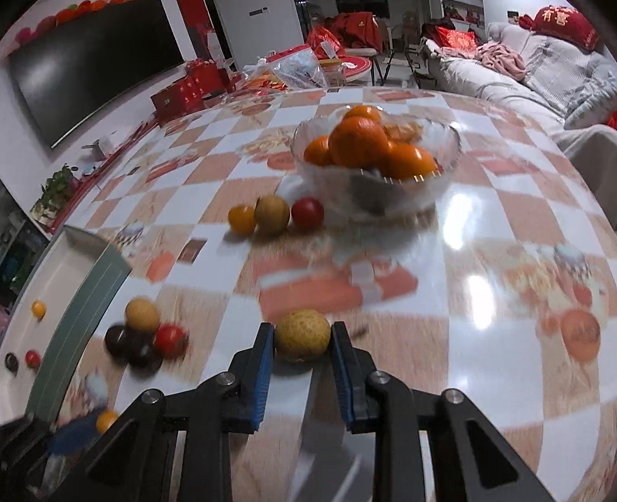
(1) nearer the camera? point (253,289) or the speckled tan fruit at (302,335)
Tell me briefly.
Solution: Should be the speckled tan fruit at (302,335).
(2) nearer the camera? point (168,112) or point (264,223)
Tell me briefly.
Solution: Should be point (264,223).
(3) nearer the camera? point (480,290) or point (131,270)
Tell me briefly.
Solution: Should be point (480,290).
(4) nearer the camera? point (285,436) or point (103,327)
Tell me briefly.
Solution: Should be point (285,436).
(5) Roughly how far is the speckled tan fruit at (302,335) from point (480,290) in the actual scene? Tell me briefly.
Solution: About 11 cm apart.
